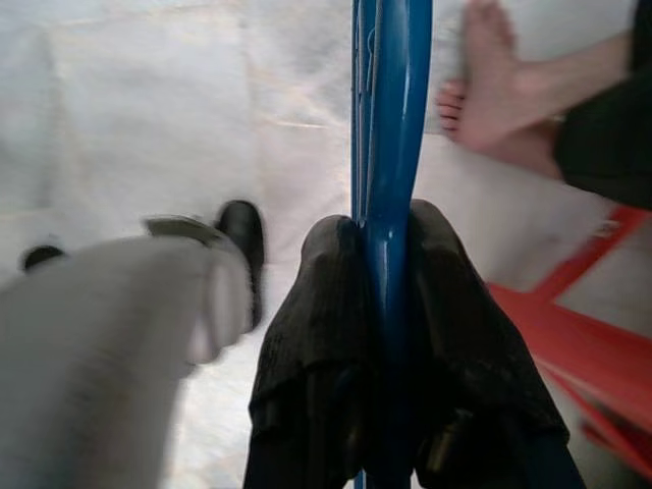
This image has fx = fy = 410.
Measured from the camera, the surface at column 423, row 24 is 6 cm away.
The surface at column 413, row 121 and the surface at column 19, row 243 sit about 70 cm from each other.
Judging by eye, the surface at column 19, row 243 is 60 cm from the camera.
Comparing the surface at column 476, row 282 with the surface at column 68, row 40, the nearer to the camera is the surface at column 476, row 282.
